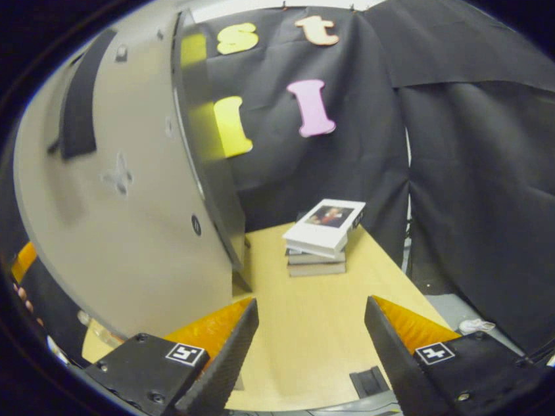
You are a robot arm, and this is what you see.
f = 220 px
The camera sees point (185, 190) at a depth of 30.2 cm.
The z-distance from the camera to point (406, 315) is 9.1 cm.
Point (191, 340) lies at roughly 8.2 cm from the camera.
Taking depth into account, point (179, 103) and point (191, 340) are 38.6 cm apart.
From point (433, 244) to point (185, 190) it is 92.2 cm.
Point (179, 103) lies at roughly 30.2 cm from the camera.
